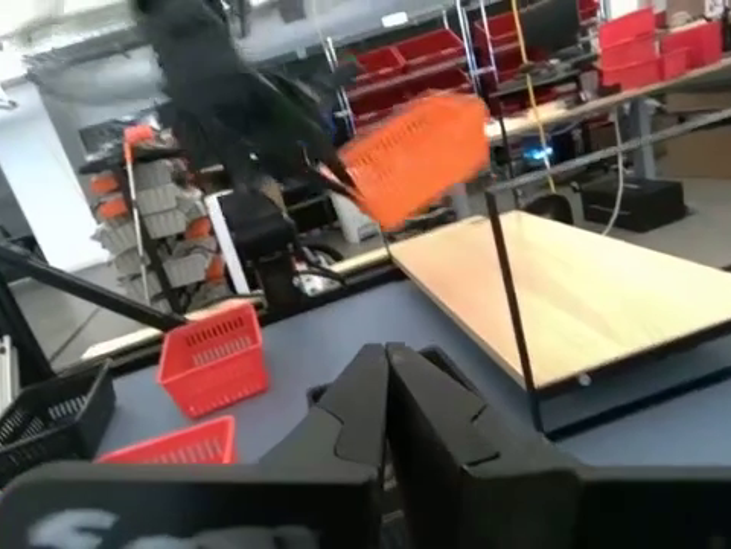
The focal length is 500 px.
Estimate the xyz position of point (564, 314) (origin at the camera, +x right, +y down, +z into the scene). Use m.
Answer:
(0.157, 0.032, 0.402)

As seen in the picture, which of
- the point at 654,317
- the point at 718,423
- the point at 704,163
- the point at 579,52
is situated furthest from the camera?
the point at 579,52

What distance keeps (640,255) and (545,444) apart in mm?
471

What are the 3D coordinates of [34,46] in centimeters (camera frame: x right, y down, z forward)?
(-255.0, -175.3, 359.9)

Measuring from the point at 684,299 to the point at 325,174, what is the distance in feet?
1.02

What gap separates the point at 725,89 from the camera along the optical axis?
284.0 cm

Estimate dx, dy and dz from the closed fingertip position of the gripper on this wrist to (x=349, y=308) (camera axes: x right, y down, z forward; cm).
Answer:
(-2.6, 2.6, 54.1)

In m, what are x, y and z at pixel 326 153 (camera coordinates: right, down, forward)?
(-0.037, -0.112, 0.457)

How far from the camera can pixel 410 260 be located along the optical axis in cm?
64.3

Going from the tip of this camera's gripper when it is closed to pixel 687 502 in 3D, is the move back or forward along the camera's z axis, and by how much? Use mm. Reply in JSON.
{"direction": "back", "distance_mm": 74}

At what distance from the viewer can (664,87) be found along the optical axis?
242.2 centimetres

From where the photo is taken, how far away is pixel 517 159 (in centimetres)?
342.0

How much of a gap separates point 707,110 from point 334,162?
10.863ft

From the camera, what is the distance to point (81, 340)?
3.25 meters

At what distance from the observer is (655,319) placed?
36.4cm

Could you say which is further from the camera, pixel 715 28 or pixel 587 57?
pixel 587 57

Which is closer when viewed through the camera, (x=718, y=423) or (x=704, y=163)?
(x=718, y=423)

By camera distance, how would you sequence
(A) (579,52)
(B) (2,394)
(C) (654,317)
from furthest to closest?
(A) (579,52) > (B) (2,394) > (C) (654,317)

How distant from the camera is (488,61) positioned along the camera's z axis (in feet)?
11.84

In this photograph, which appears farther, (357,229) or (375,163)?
(357,229)

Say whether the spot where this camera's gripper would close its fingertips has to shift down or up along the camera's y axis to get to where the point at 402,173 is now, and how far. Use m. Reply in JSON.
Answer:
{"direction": "up", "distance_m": 0.120}

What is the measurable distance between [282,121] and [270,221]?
0.24m

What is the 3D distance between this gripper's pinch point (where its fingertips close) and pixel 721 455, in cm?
28.3

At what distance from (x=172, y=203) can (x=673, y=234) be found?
7.958 feet

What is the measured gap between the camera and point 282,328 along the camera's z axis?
650mm

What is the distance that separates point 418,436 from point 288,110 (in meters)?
0.39

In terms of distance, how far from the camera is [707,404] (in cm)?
33.1
